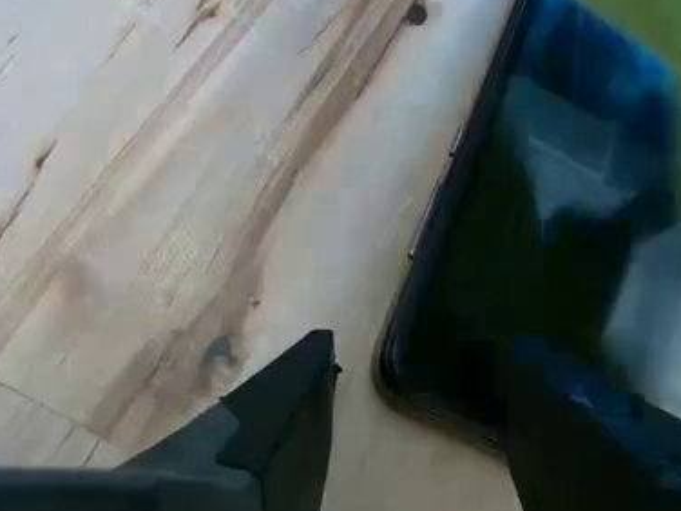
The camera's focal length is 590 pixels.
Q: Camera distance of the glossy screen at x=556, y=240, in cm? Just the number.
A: 13.5
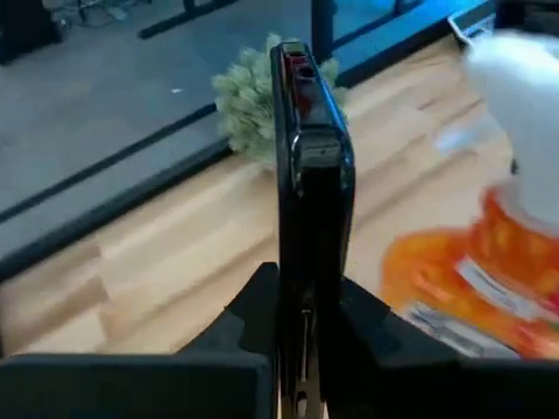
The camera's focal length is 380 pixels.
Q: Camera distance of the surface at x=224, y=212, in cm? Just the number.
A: 45.9
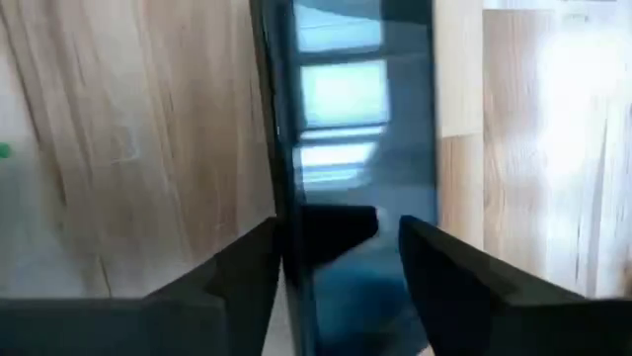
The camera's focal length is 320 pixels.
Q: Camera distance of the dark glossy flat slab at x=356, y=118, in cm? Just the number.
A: 11.1
